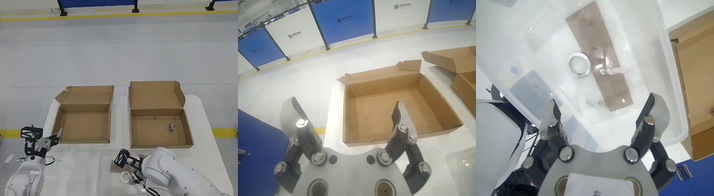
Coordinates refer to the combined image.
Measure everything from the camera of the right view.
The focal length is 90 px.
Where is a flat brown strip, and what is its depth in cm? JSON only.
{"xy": [598, 36], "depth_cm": 16.2}
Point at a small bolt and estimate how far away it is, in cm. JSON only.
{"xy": [603, 71], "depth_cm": 18.7}
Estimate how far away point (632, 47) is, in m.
0.17
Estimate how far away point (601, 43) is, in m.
0.17
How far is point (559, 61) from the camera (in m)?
0.18
